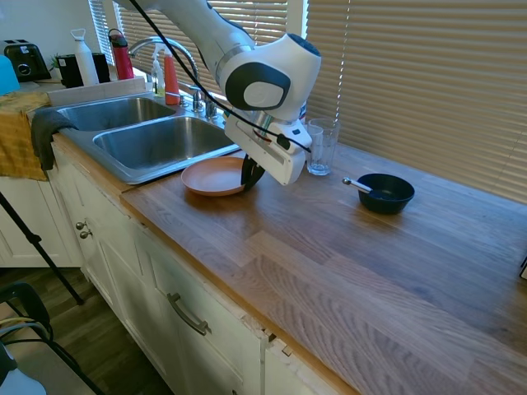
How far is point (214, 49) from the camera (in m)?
0.538
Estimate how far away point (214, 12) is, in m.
0.527
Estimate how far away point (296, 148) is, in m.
0.591
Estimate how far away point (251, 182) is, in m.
0.722
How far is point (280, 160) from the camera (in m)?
0.640
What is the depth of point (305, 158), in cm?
63.5
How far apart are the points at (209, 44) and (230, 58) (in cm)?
7.7
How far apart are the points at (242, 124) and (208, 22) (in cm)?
20.5
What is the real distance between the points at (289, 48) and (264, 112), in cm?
11.9
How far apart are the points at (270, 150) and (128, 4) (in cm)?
34.7
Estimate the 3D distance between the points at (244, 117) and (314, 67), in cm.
18.5
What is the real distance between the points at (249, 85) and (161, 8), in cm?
16.4
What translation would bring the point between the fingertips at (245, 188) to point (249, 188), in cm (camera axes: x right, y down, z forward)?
1.0, -0.1, -1.5
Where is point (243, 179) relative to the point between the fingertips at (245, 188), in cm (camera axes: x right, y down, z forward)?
-0.5, -2.0, -2.0
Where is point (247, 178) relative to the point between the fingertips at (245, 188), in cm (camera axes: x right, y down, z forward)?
0.5, -2.3, -2.9
